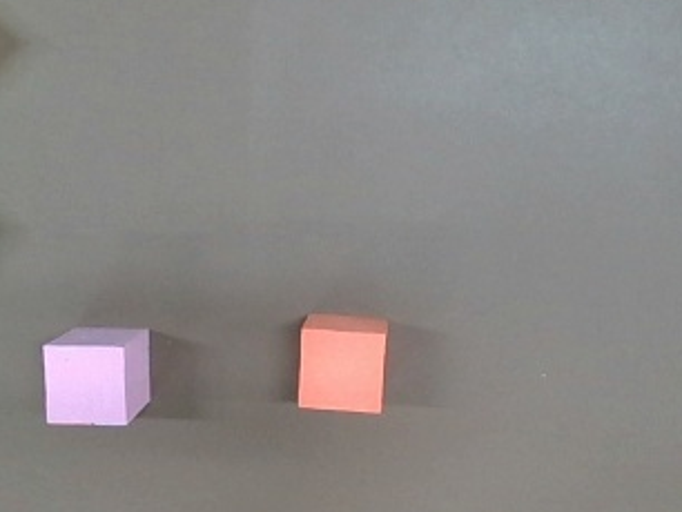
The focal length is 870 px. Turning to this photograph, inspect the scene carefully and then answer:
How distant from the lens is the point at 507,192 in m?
0.66

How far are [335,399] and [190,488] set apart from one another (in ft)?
0.55

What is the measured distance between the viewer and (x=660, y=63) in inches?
25.19

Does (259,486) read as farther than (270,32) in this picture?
Yes

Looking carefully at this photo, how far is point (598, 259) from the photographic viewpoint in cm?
66.1

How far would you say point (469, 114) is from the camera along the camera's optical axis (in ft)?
2.15

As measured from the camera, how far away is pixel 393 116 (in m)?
0.66

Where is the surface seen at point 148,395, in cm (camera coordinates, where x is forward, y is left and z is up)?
(69.1, 15.3, -11.2)

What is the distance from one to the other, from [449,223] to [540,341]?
118mm

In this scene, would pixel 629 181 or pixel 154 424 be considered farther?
pixel 154 424

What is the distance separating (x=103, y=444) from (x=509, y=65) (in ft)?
1.45

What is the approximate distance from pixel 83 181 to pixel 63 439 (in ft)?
0.70

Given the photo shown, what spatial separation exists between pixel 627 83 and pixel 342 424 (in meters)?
0.34

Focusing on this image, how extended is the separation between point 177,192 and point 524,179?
26.9 cm

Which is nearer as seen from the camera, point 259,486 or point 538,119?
point 538,119

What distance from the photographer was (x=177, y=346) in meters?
0.69

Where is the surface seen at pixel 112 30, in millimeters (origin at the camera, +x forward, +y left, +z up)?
(666, 172, 171)

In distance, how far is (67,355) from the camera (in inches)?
25.01

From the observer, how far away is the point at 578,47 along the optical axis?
64.3 centimetres

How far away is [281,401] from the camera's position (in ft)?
2.28

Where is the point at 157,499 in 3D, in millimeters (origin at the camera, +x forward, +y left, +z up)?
(712, 152, -202)
